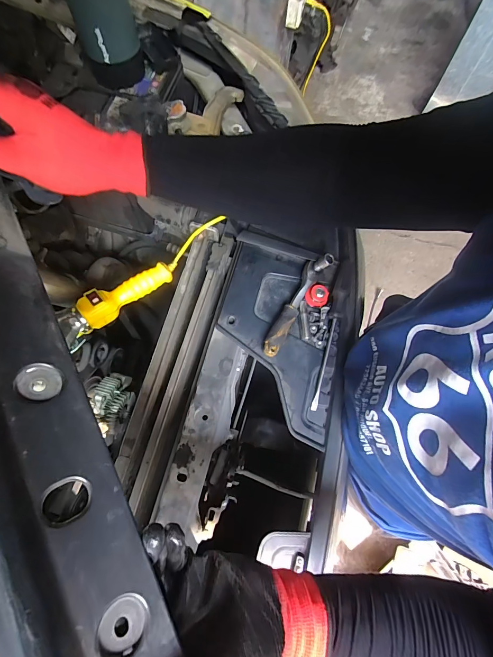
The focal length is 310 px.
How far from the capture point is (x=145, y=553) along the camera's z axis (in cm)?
21.5

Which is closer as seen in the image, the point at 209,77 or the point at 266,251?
the point at 266,251

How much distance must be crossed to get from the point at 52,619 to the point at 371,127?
1.455 feet

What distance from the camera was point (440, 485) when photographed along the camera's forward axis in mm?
268

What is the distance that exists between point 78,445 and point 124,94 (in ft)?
2.01

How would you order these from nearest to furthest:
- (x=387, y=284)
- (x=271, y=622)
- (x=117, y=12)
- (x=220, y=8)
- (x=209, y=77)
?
(x=271, y=622)
(x=117, y=12)
(x=209, y=77)
(x=220, y=8)
(x=387, y=284)

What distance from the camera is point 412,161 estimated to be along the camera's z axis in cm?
29.5

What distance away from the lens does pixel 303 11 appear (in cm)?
110.0

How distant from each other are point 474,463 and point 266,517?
1.784ft

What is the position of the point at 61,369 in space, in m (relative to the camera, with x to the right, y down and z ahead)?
(-0.144, 0.032, 0.243)

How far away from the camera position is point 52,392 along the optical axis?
0.23m

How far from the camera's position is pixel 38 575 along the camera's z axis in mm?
182

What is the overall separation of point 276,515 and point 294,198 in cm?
64.0

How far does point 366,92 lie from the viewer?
7.179ft

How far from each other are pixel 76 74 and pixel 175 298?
47.3 cm

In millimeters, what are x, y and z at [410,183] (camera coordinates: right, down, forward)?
(157, -139, 303)

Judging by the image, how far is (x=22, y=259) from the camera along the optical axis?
268mm

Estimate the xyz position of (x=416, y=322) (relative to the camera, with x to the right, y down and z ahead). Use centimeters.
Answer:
(16.2, -0.5, 29.9)

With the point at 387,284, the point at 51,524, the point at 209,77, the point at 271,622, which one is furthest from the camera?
the point at 387,284

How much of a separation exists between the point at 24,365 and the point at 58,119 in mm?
203

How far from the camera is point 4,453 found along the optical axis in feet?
0.65

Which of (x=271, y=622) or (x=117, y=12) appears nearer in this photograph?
(x=271, y=622)
